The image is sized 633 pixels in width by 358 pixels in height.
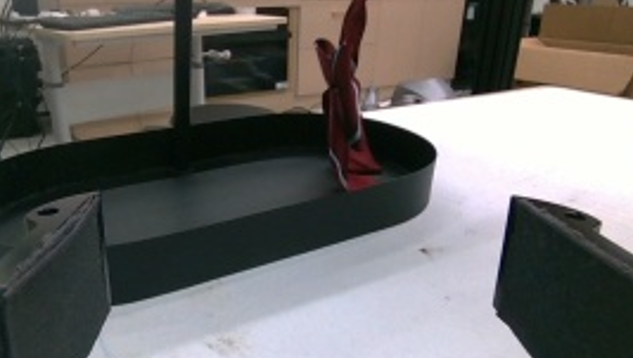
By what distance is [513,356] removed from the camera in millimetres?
209

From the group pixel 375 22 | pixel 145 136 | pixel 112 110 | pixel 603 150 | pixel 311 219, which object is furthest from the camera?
pixel 375 22

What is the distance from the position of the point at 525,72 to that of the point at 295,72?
101.9cm

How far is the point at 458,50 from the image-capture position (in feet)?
10.137

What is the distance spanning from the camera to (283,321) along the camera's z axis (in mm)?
219

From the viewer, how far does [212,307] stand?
0.225 m

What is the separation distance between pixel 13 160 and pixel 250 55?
2067 millimetres

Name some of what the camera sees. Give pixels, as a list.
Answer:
- black oval tray (224, 209)

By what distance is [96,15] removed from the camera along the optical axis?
5.181ft

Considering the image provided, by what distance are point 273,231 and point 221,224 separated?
3.1 centimetres

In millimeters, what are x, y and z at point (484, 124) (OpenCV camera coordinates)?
(164, -54, 538)

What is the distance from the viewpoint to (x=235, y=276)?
0.819 ft

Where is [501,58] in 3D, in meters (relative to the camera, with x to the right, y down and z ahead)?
(0.526, -0.348, 1.578)

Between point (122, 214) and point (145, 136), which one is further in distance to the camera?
point (145, 136)

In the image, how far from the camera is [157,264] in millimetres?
222

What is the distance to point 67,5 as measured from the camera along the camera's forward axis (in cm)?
226.9

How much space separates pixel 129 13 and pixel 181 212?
1574 millimetres

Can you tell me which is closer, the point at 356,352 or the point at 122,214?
the point at 356,352
